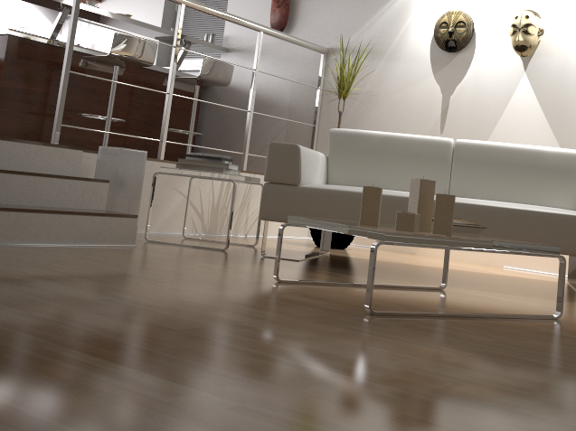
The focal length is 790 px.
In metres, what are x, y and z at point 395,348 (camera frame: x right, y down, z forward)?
(0.26, 0.31, 1.93)

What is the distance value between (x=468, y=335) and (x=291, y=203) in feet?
5.96

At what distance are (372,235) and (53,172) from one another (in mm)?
2206

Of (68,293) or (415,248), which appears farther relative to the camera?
(415,248)

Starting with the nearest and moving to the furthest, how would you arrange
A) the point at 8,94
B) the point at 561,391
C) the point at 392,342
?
the point at 561,391, the point at 392,342, the point at 8,94

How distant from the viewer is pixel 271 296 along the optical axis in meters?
2.63

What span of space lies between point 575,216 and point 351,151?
1.37m

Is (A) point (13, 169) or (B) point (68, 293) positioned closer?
(B) point (68, 293)

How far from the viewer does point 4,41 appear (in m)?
5.51

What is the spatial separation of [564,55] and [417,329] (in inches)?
130

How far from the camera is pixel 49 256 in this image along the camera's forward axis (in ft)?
10.4

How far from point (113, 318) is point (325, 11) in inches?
184

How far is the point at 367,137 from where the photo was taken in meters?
4.51

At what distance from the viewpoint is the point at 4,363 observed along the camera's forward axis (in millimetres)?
1444

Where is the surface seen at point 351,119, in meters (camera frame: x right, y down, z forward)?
(0.48, -0.72, 5.98)

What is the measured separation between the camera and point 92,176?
4.63 meters

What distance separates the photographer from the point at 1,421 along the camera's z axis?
1134mm

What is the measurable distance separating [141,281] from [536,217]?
1.89 m

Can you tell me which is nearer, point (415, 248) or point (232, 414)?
point (232, 414)

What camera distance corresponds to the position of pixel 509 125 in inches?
203

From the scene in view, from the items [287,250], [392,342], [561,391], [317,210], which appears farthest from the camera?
[287,250]

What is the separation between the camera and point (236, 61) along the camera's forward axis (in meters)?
6.78

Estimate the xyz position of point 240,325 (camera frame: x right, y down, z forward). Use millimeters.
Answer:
(-113, 266, 2037)
